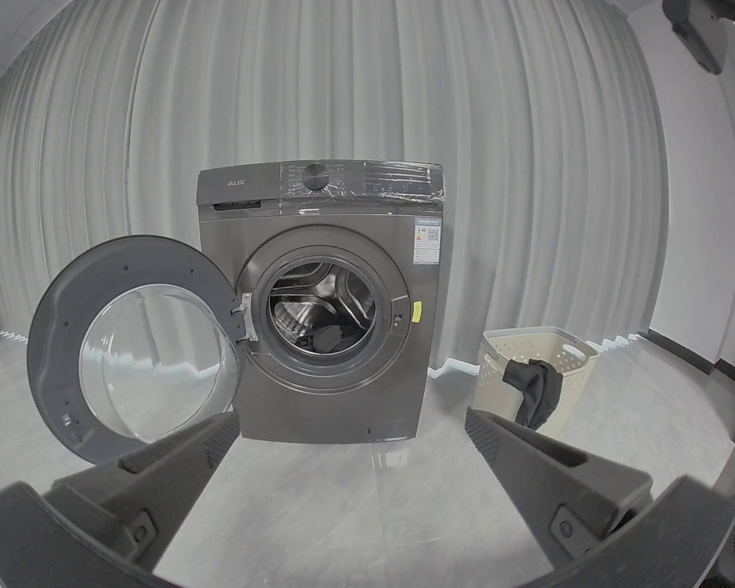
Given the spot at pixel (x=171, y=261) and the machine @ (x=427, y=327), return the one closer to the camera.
Checking the spot at pixel (x=171, y=261) against the machine @ (x=427, y=327), the one with less depth is the spot at pixel (x=171, y=261).
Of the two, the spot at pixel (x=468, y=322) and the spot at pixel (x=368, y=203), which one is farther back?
From the camera's viewpoint, the farther of the spot at pixel (x=468, y=322) and the spot at pixel (x=368, y=203) is the spot at pixel (x=468, y=322).
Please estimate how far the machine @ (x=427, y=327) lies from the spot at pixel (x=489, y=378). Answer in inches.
The spot at pixel (x=489, y=378) lies at a distance from the machine @ (x=427, y=327) of about 12.3 inches.
